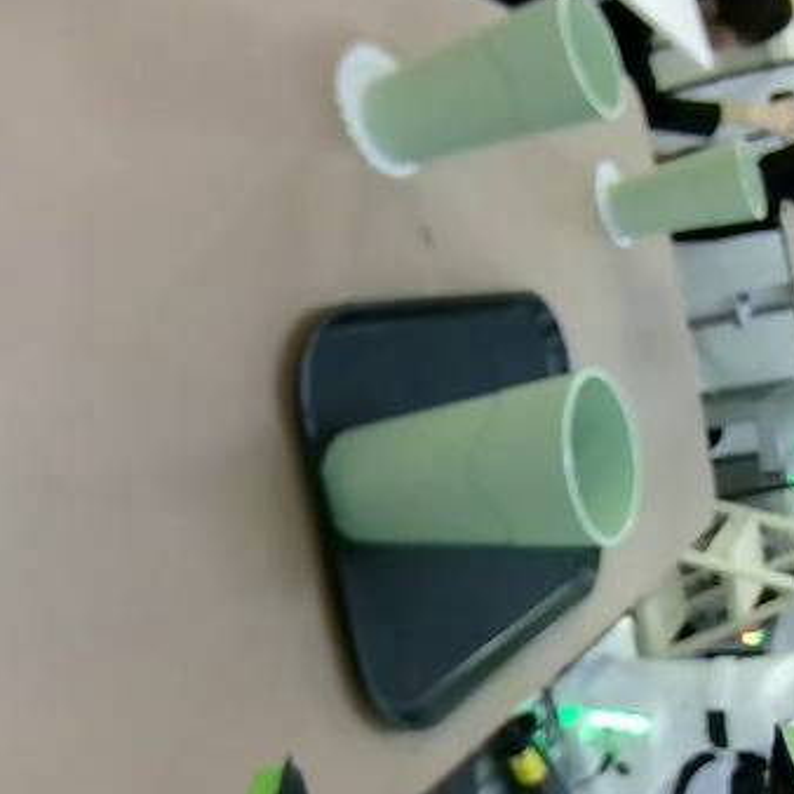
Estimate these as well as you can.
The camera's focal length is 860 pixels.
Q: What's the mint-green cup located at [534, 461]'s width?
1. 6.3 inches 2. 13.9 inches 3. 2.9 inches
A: 3
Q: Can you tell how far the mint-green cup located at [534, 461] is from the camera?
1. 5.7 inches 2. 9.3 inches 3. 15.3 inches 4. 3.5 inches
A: 3
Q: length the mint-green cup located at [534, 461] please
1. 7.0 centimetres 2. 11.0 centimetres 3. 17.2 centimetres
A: 3
